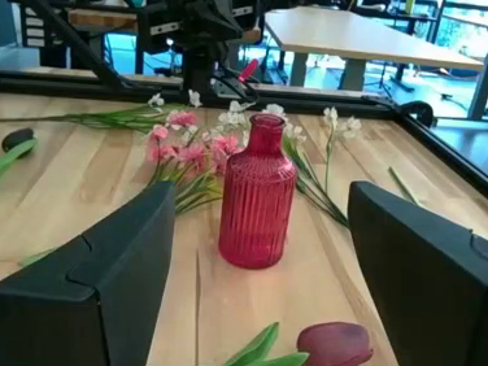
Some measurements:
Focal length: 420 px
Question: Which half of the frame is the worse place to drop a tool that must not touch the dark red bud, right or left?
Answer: right

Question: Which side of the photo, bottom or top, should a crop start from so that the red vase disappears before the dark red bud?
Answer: top

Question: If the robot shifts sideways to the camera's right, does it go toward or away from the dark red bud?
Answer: toward

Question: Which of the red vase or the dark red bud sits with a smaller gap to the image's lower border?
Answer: the dark red bud

